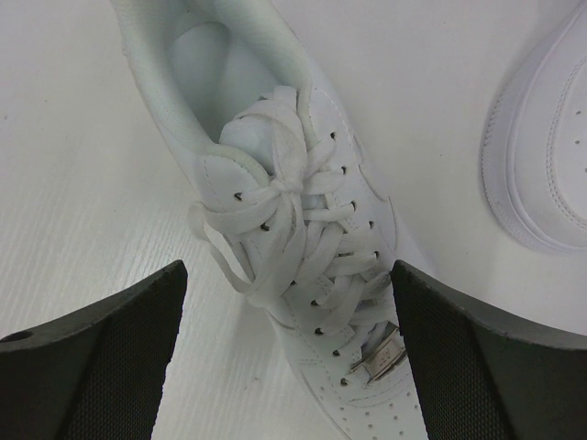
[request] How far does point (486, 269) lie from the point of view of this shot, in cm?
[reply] 22.9
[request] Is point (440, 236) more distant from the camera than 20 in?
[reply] nope
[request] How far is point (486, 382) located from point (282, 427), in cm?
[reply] 16.6
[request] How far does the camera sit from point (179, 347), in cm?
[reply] 21.1
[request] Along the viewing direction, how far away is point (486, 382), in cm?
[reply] 7.6
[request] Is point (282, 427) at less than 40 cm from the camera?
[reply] yep
